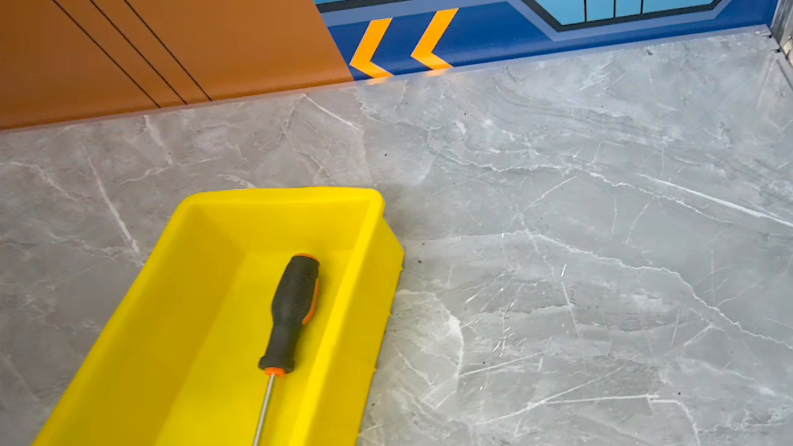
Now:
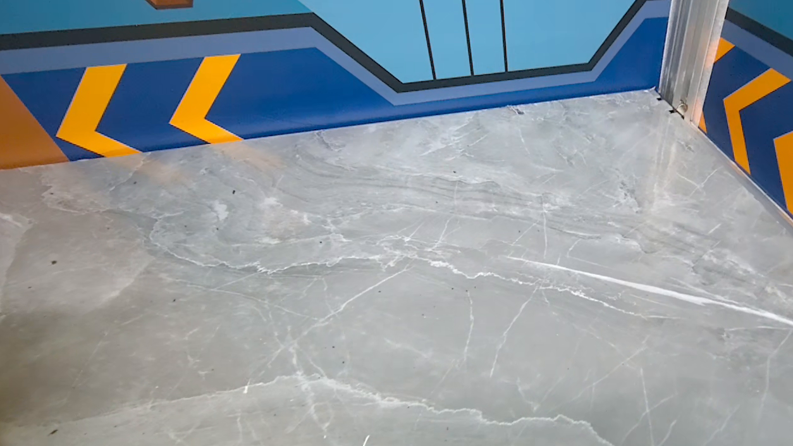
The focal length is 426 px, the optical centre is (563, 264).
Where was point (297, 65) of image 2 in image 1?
[493, 14]
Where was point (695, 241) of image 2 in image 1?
[766, 173]
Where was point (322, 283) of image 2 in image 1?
[529, 180]
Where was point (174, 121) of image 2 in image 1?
[413, 55]
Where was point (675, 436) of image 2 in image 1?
[725, 286]
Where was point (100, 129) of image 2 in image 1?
[372, 60]
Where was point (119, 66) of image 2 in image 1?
[388, 19]
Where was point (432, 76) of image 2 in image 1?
[584, 18]
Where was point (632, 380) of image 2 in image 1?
[706, 255]
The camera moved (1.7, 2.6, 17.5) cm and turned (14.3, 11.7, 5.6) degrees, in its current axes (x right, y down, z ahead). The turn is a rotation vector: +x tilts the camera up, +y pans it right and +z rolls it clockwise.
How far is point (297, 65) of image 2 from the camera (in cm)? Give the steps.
In image 1: (493, 14)
Lens distortion: small, but non-square pixels can throw off triangulation
Depth by eye ≈ 38.2 cm
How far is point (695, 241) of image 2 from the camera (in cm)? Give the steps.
In image 1: (766, 173)
Lens distortion: small
With the camera's turn undone = (766, 173) rotated by (-14.3, -11.7, -5.6) degrees = (660, 270)
Disparity in x = 660 - 695 = -35 px
Pixels from centre = 660 - 563 = 97 px
Depth = (focal length * move right - pixels from centre * move ahead) / disparity = (426 * 1.7 - 97 * 17.5) / (-35) = (724.2 - 1697.5) / (-35) = -973.3 / (-35) = 27.8 cm
